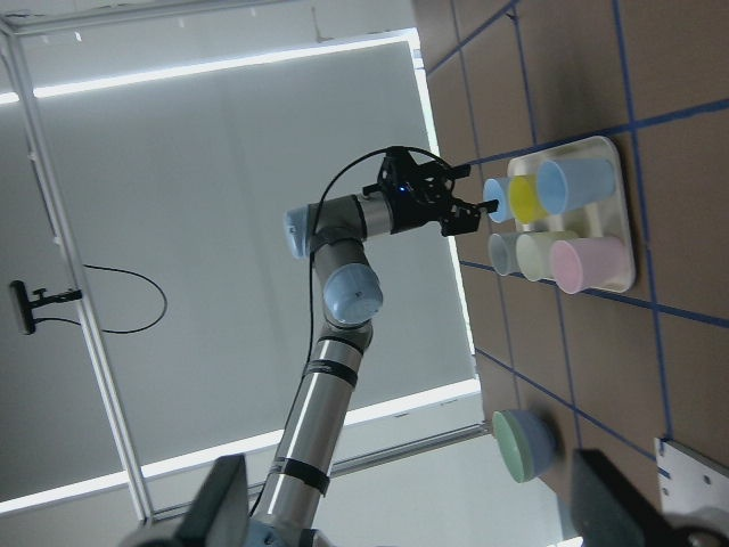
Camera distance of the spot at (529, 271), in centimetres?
84 cm
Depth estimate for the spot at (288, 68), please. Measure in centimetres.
225 cm
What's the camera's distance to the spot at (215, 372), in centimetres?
237 cm
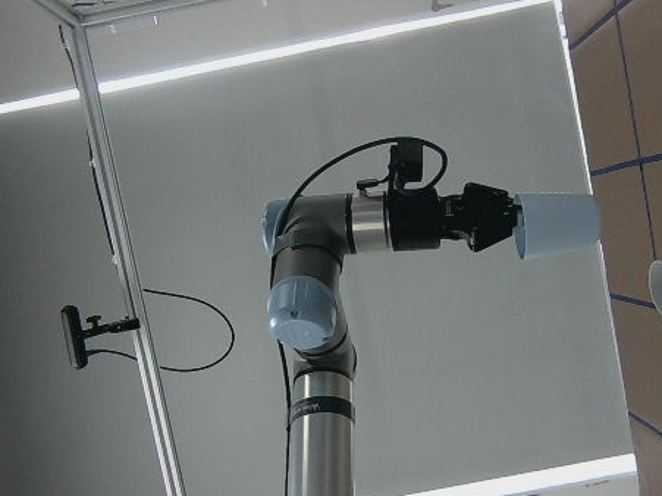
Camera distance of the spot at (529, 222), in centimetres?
79 cm
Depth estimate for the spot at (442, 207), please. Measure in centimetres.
80 cm
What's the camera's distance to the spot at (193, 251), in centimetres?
242 cm
